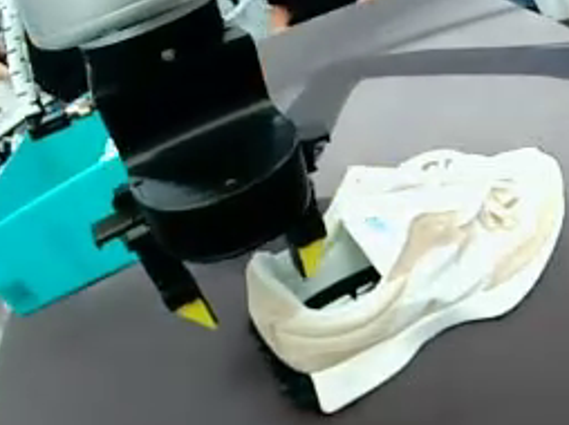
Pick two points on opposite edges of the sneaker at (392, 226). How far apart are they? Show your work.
True size ≈ 13.2 cm
Opposite edges: (359, 168), (450, 325)
Apparent size = √((450 - 359)² + (325 - 168)²) = 181 px
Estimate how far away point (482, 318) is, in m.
0.344
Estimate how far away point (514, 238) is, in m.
0.321
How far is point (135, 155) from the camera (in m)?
0.183
